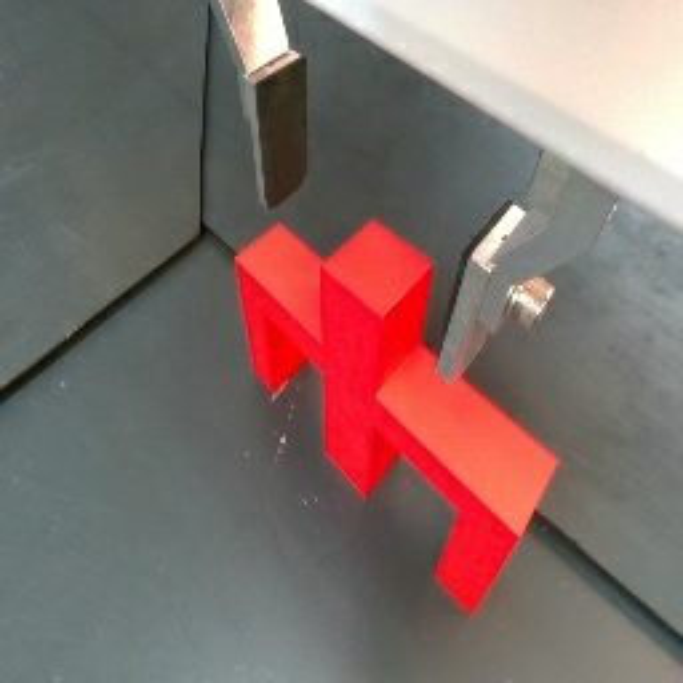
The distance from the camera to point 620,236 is 0.192m.
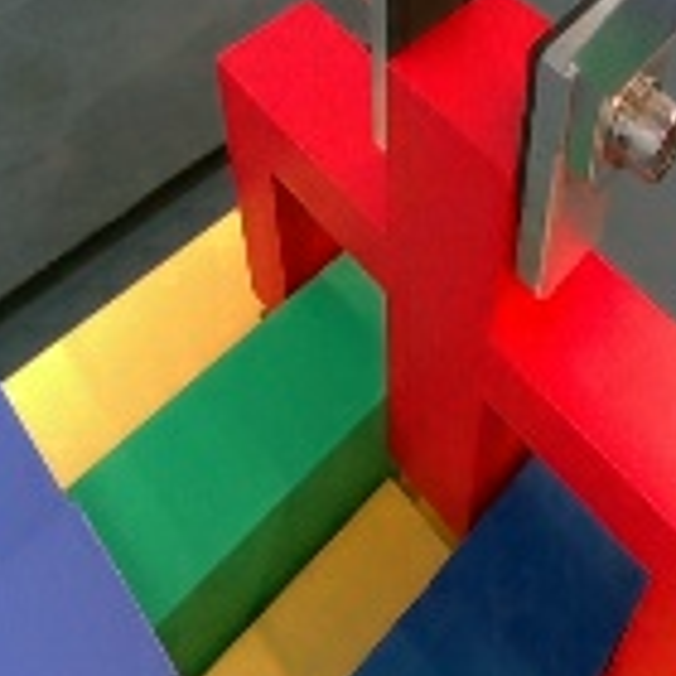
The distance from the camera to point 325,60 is 0.187m.
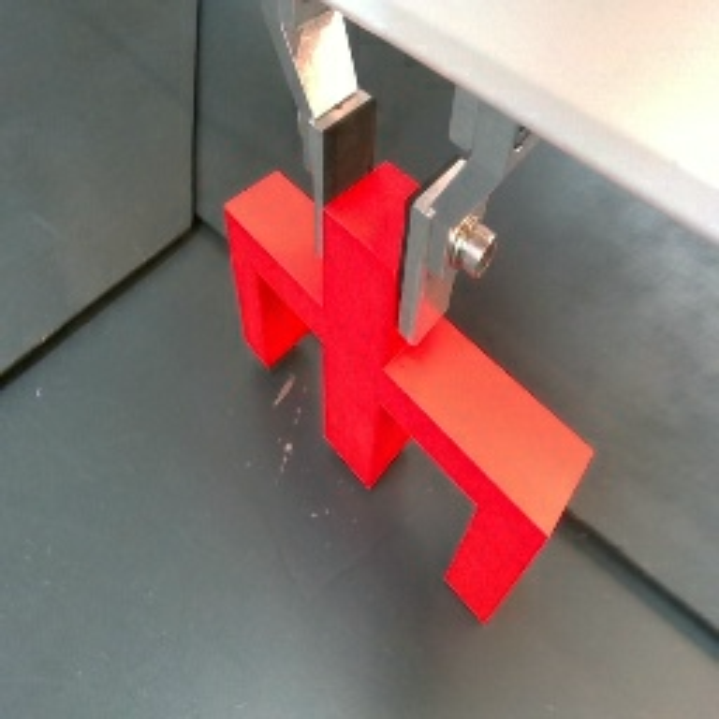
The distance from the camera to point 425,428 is 0.152m.
